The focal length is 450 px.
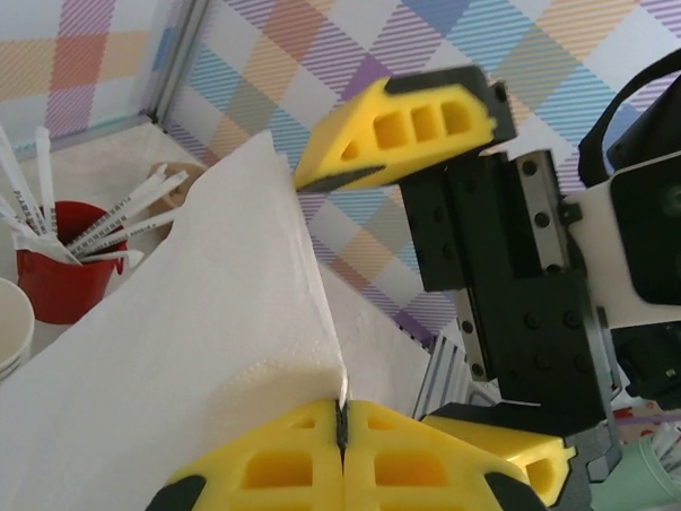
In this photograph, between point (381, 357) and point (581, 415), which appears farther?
point (381, 357)

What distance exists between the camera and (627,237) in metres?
0.14

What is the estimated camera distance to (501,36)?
0.65 metres

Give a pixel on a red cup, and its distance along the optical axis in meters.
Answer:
(58, 280), 0.473 meters

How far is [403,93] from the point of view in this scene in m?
0.13

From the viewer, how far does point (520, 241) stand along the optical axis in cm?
17.5

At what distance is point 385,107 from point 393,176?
0.122ft

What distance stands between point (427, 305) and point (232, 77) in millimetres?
583

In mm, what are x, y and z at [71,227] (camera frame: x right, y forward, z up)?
(-316, 516, 33)

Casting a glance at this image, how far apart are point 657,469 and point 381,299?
22.40 inches

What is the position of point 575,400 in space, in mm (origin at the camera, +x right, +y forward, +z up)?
(84, 158, -52)

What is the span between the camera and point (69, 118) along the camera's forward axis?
2.329 ft

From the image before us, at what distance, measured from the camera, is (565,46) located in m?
0.62

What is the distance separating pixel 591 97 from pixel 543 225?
0.60m

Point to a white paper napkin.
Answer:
(188, 347)

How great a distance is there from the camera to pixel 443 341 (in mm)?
909

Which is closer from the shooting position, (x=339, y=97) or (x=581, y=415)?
(x=581, y=415)

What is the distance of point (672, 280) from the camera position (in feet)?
0.42

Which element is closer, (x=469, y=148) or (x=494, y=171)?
(x=469, y=148)
